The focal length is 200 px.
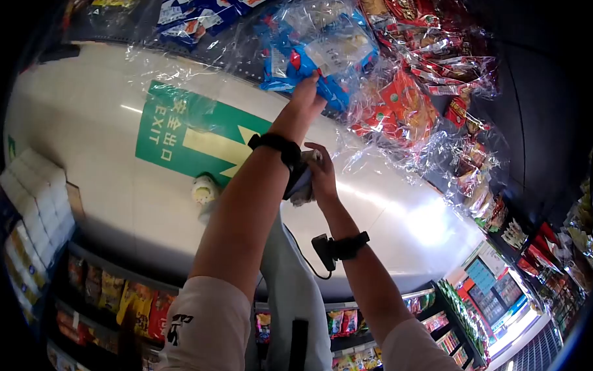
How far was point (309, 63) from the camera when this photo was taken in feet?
1.080

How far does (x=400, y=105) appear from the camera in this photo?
428 mm

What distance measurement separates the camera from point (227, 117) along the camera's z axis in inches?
24.37

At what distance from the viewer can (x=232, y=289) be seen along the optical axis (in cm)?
15.5

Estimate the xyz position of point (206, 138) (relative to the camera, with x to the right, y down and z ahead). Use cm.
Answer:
(-29.6, -15.4, 60.4)

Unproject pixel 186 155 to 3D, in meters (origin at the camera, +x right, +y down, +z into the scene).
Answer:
(-0.405, -0.110, 0.650)

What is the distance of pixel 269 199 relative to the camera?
0.813ft

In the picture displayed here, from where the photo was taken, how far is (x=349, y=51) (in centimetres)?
31.2

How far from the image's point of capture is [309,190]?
0.366m

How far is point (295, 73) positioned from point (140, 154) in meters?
0.640

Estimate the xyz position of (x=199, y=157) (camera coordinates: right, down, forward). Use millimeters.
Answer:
(-356, -103, 667)

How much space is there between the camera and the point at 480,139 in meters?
0.625

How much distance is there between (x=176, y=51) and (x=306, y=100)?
347 mm

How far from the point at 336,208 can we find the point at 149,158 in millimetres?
683

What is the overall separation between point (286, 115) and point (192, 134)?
1.510 ft

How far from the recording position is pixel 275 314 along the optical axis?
38.5 centimetres

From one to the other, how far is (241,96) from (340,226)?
1.560ft
